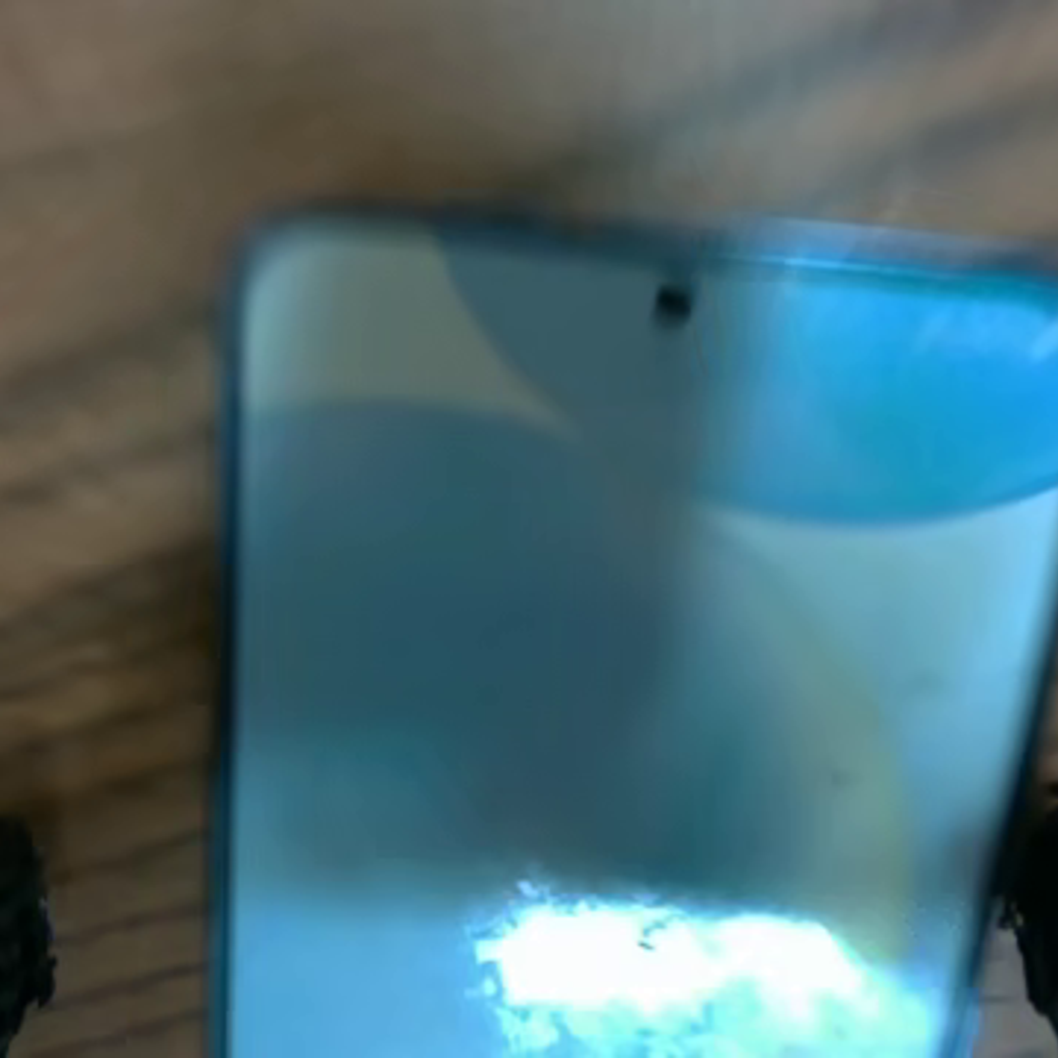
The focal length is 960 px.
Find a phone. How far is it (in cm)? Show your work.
Pixel: (662, 474)
Edges: (230, 631), (1053, 652)
Size in the image = √((1053 − 230)² + (652 − 631)²) = 823 px
Physical size ≈ 7.4 cm
Depth = focal length × physical size / size in the image = 960 × 7.4 / 823 = 8.6 cm
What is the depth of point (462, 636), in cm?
8.7
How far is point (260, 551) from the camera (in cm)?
8.5
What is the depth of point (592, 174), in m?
0.084
